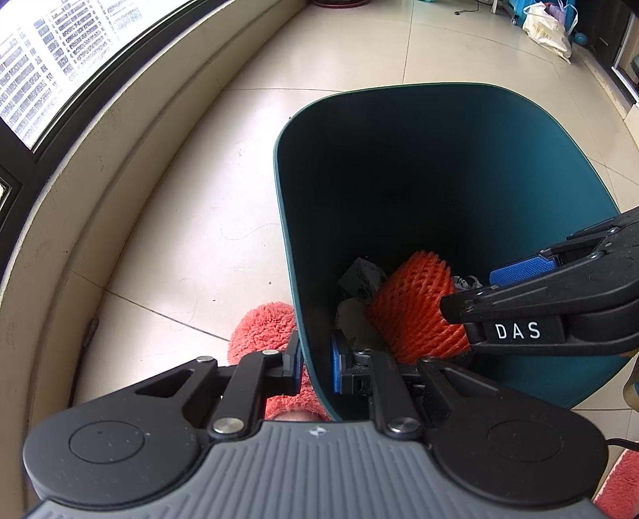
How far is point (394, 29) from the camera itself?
726 millimetres

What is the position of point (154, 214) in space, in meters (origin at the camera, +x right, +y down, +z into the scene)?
(-0.328, -0.106, 0.525)

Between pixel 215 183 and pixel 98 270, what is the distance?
0.283 m

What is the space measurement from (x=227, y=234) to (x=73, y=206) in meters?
0.290

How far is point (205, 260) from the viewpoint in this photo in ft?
1.537

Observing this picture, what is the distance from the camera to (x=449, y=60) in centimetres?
63.1

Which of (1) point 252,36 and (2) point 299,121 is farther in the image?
(1) point 252,36

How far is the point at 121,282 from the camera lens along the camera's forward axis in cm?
47.8

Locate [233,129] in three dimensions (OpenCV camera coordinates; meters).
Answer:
(-0.189, -0.301, 0.586)

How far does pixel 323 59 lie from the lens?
0.667 metres

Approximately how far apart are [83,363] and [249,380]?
0.578 m

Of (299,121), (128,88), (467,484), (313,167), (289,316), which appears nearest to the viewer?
(467,484)

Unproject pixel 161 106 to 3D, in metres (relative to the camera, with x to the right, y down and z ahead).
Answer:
(-0.332, -0.338, 0.499)

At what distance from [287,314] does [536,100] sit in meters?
0.816

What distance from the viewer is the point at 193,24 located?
49.0 cm

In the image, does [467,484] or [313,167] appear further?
[313,167]

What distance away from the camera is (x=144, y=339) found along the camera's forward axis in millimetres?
429

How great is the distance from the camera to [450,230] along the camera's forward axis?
0.318m

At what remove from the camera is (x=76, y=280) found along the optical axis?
0.407 meters

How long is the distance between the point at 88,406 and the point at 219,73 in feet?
2.651

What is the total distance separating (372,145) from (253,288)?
291 mm

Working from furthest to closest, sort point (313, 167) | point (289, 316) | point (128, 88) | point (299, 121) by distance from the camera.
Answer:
1. point (128, 88)
2. point (289, 316)
3. point (313, 167)
4. point (299, 121)

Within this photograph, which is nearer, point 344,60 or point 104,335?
point 104,335
